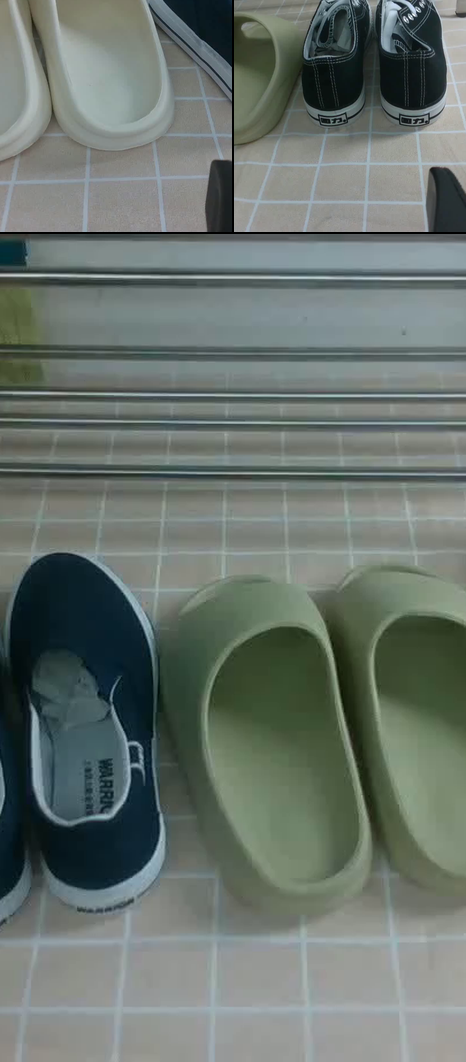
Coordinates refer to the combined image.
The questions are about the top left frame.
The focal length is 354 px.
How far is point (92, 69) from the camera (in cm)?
38.8
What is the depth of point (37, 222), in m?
0.282
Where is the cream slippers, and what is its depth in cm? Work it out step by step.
Position in the image: (105, 71)
Edge pixels: (45, 60), (157, 34)
Size in pixels = sqrt((157 - 45)^2 + (60 - 34)^2) = 115 px
Real size: about 12.3 cm
Distance = focal length * real size / size in pixels = 354 * 12.3 / 115 = 37.9 cm
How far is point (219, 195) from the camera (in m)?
0.095
